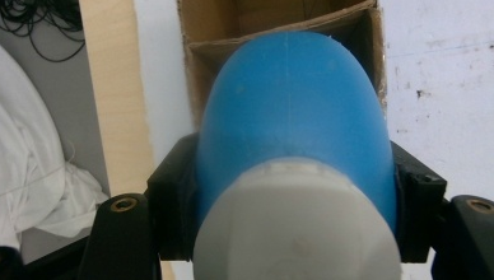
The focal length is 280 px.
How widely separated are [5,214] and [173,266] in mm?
1261

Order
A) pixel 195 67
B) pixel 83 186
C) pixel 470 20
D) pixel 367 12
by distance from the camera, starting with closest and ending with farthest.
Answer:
pixel 367 12
pixel 195 67
pixel 470 20
pixel 83 186

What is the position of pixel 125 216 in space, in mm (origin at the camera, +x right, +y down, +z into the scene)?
(-30, 19, 68)

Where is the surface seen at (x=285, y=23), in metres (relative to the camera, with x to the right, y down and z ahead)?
(0.042, -0.124, 0.294)

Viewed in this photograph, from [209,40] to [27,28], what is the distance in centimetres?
133.8

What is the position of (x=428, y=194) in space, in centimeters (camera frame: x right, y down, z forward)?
(4.7, 1.4, 6.9)

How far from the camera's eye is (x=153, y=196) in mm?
74

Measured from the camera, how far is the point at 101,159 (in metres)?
1.116

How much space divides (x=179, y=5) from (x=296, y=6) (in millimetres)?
184

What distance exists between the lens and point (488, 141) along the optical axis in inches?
10.35

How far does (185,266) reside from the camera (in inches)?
13.54

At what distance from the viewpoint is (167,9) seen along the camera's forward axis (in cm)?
33.1

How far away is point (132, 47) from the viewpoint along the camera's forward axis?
0.352m

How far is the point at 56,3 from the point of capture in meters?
1.077

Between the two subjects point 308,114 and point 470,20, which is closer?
point 308,114

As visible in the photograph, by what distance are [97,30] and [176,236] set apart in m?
0.374

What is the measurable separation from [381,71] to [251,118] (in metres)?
0.091

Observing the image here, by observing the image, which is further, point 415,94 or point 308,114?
point 415,94

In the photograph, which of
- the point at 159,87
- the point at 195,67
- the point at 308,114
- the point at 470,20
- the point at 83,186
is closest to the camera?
the point at 308,114

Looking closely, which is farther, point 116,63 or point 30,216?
point 30,216

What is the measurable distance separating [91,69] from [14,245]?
1.265 m

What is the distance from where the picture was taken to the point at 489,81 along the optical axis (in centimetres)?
25.8

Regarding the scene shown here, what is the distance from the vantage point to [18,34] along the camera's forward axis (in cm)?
115.3
